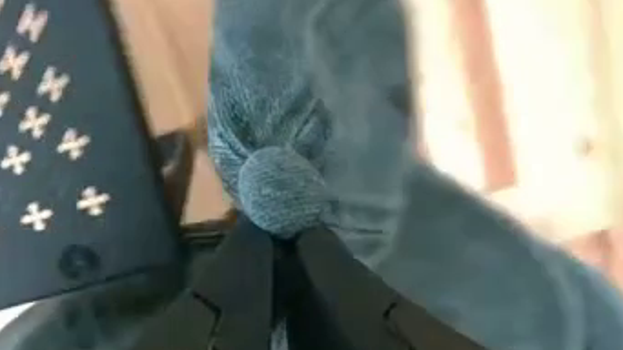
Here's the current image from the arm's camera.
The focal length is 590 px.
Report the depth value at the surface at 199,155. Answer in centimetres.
30.3 cm or so.

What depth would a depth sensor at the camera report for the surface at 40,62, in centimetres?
14.0 cm or so.

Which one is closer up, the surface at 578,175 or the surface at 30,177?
The surface at 30,177 is closest.

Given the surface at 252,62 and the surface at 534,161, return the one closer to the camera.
The surface at 252,62 is nearer.

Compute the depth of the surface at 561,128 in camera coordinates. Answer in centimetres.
33.4 cm, roughly.

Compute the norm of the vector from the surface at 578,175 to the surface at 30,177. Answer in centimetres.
Around 29.2 cm.

